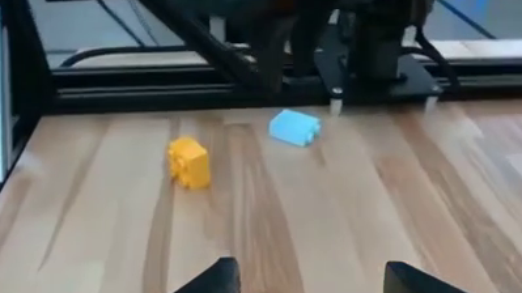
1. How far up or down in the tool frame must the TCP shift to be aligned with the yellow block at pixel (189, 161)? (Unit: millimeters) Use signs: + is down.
31
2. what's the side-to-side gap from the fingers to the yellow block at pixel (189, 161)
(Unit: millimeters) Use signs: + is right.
-77
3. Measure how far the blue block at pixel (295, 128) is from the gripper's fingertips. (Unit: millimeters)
309
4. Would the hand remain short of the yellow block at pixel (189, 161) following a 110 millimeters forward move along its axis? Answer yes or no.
Yes
